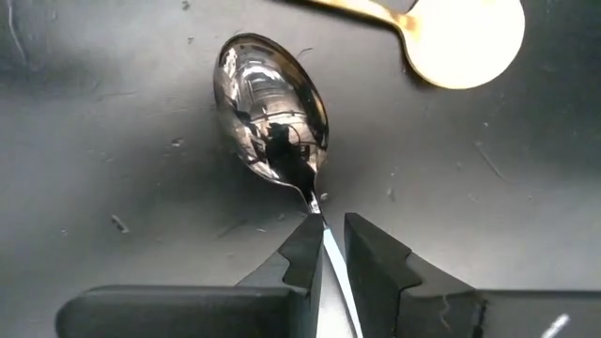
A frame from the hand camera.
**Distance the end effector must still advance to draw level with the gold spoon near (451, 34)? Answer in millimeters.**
30 mm

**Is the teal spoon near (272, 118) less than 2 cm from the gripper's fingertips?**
no

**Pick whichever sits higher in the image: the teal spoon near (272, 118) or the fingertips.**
the teal spoon near (272, 118)

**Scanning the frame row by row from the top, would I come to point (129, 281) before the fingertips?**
no

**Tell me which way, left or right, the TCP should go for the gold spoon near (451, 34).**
right

